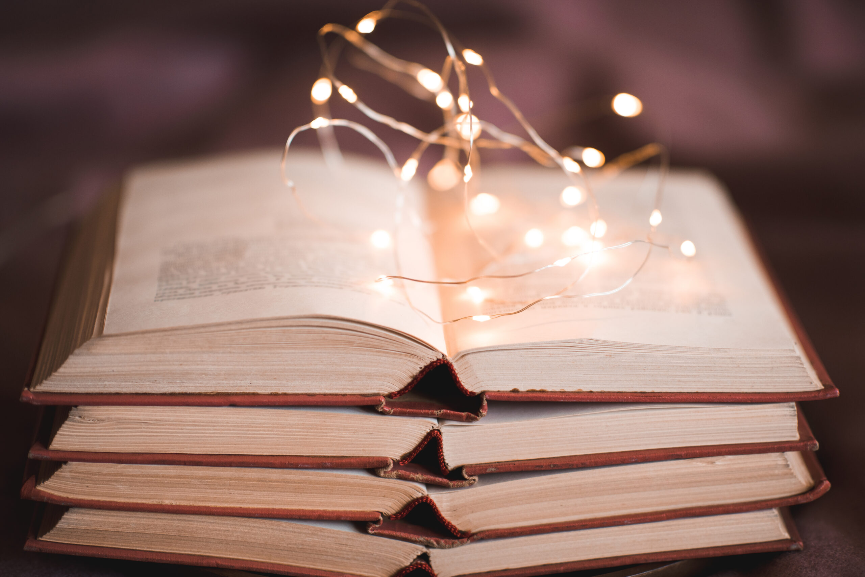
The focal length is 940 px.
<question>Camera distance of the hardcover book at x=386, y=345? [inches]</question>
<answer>roughly 12.2 in</answer>
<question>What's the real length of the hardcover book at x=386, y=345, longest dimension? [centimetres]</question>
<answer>roughly 25.6 cm</answer>
